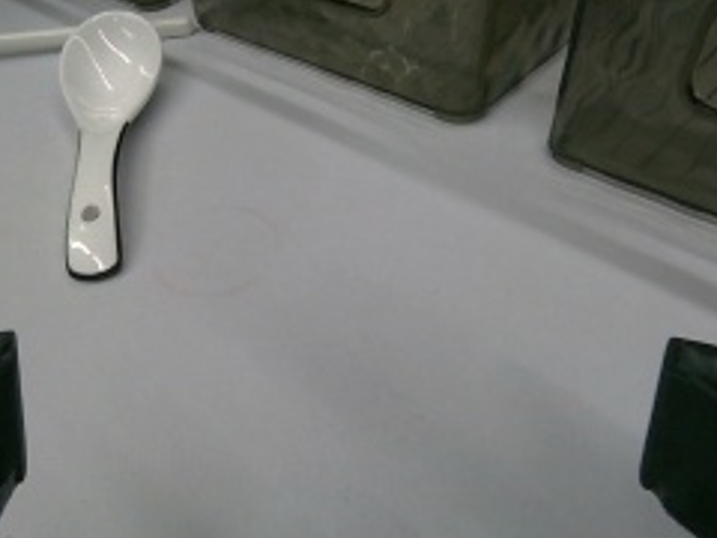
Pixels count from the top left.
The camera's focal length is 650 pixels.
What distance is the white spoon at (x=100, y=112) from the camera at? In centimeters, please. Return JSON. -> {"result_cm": 23.7}
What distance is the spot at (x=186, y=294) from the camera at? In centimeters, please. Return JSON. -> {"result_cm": 18.3}
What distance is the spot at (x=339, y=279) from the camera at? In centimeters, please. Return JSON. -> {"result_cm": 18.5}
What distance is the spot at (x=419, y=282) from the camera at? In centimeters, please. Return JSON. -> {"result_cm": 18.3}
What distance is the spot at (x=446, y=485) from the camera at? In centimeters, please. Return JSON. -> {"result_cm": 14.1}
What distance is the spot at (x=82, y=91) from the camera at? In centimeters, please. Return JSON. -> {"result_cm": 24.3}
